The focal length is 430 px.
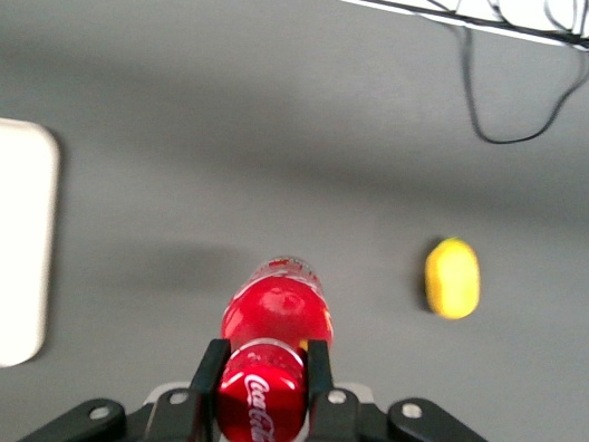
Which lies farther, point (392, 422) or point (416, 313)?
point (416, 313)

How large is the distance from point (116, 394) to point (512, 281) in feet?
1.558

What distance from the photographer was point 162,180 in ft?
1.528

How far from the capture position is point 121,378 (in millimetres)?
485

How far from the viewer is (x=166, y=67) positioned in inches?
17.89

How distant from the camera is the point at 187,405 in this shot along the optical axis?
106 mm

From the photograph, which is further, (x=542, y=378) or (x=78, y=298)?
(x=542, y=378)

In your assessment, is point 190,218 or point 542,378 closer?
point 190,218

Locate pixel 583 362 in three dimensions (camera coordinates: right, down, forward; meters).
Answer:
(0.348, 0.170, 0.518)

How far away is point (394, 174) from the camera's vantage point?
1.577ft

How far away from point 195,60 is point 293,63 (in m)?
0.105

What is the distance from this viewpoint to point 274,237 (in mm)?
480

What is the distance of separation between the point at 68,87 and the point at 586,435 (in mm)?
725

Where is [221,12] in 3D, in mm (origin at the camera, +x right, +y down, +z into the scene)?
(-78, -222, 453)

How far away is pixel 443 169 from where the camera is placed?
1.586ft

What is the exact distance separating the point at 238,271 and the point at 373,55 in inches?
11.04

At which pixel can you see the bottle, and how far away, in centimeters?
[267, 384], 11.7 centimeters

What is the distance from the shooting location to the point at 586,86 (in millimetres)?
484
